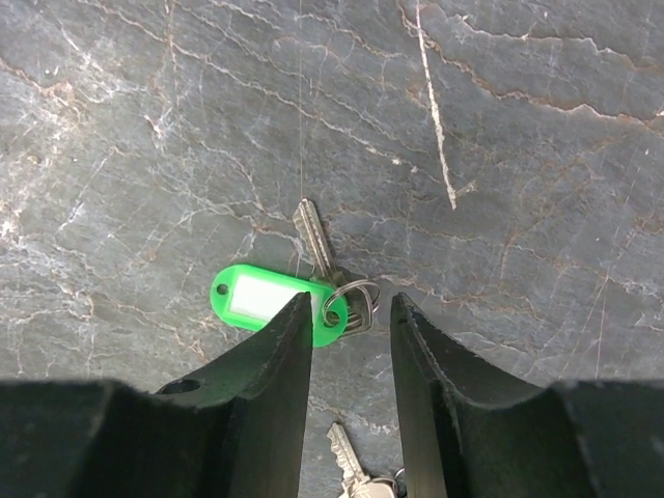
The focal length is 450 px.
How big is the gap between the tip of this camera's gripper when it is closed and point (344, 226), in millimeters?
27

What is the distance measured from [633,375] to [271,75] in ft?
0.641

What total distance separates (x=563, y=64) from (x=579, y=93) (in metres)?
0.012

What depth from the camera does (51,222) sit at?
0.147 metres

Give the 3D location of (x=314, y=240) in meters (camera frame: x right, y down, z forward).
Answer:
(-0.006, -0.003, 0.156)

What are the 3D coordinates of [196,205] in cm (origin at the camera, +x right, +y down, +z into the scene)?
(-4.4, -1.4, 15.1)

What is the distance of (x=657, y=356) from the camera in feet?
0.622

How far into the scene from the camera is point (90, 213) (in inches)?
5.82

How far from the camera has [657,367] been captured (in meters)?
0.191

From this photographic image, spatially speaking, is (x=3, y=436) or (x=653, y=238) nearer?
(x=3, y=436)

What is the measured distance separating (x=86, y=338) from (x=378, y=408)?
0.362 feet

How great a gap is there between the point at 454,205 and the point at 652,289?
0.098 metres

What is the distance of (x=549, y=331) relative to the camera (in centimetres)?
18.0

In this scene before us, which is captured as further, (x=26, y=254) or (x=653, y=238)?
(x=653, y=238)

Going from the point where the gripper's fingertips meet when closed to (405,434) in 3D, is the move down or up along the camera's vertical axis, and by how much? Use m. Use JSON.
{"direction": "down", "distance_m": 0.027}

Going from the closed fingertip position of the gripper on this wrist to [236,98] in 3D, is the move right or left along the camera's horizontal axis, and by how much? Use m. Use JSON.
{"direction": "left", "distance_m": 0.037}

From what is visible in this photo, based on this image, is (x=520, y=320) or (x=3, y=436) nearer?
(x=3, y=436)

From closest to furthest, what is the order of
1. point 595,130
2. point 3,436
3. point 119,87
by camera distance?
point 3,436 < point 119,87 < point 595,130

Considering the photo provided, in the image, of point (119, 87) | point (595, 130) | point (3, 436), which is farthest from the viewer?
point (595, 130)

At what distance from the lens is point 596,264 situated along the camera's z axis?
0.571 ft

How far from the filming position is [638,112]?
15.9 cm

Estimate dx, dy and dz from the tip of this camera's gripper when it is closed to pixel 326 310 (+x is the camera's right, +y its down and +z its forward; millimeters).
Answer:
(-8, 4, 9)

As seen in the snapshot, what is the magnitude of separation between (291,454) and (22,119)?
4.92 inches

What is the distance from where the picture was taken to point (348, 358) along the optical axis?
0.172 m

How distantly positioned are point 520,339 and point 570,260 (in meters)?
0.037

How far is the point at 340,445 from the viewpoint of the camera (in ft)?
0.593

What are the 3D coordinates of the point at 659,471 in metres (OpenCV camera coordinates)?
(0.022, 0.015, 0.029)
